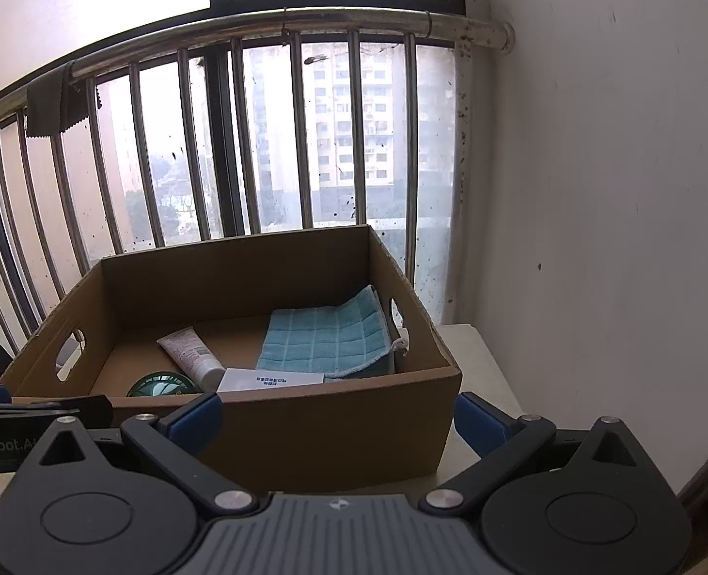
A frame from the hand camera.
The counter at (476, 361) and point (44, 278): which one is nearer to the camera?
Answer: Out of the counter at (476, 361) and point (44, 278), closest to the camera is the counter at (476, 361).
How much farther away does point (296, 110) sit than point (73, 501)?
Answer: Relative to point (73, 501), point (296, 110) is further back by 61 centimeters.
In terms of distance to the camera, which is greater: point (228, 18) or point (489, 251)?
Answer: Between point (228, 18) and point (489, 251), the object deeper in the scene is point (489, 251).
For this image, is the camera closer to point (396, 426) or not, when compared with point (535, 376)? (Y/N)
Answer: Y
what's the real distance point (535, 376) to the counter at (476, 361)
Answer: In the real scene, point (535, 376) and the counter at (476, 361) are separated by 40 centimeters, point to point.
